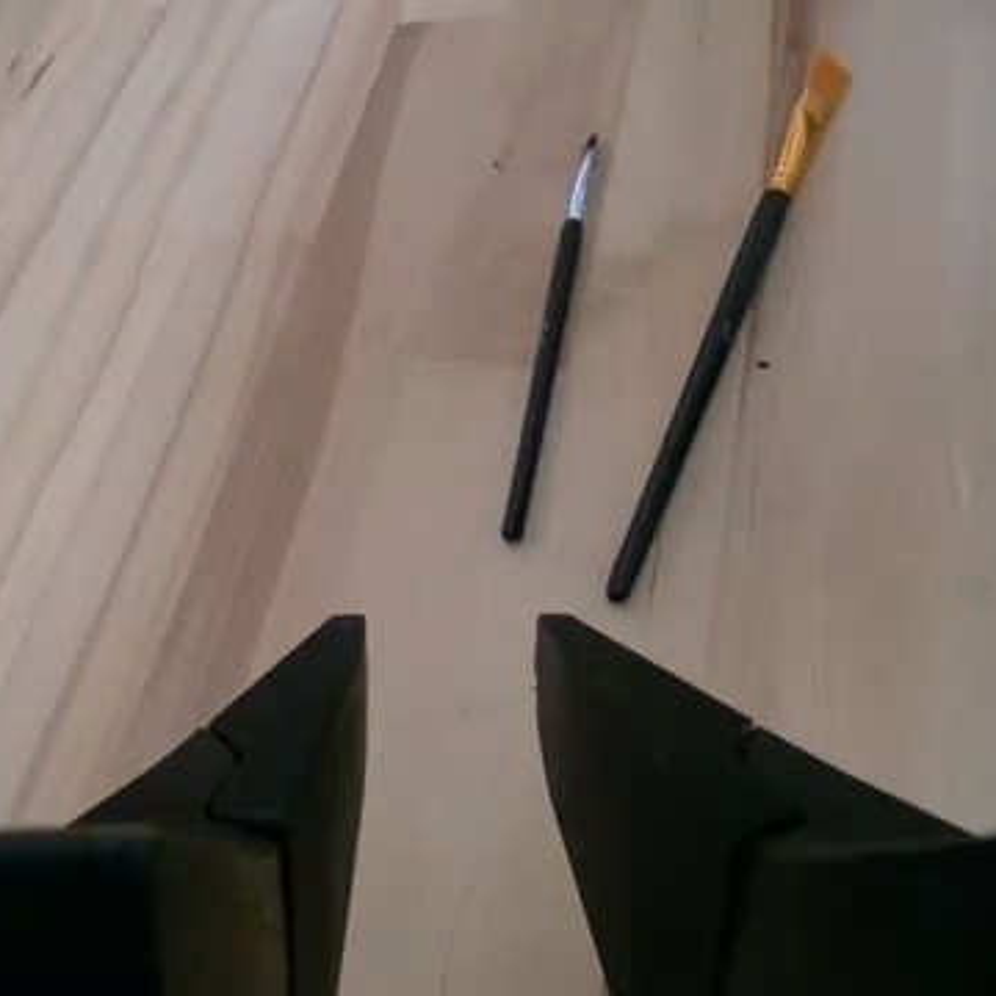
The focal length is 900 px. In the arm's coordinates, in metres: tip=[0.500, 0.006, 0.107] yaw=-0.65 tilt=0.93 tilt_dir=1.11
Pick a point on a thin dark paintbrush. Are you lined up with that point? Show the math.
Thin dark paintbrush: pixel (828, 78)
Where the gripper would land if it went straight down: (544, 840)
Gap right in the picture: about 0.110 m
Gap up in the picture: about 0.211 m
Picture right, in the arm's axes = (cos(yaw), sin(yaw)) = (cos(-0.65), sin(-0.65)) = (0.796, -0.605)
Picture up, in the arm's axes = (-sin(yaw), cos(yaw)) = (0.605, 0.796)
Move = gap right * picture right + gap up * picture up = 0.110 * (0.796, -0.605) + 0.211 * (0.605, 0.796) = (0.215, 0.101) m
New position = tip + move = (0.500, 0.006) + (0.215, 0.101) = (0.715, 0.107) m
Distance to move = sqrt(0.215^2 + 0.101^2) = 0.238 m
Lined up (within 0.02 m)? 0.238 >= 0.02, so no
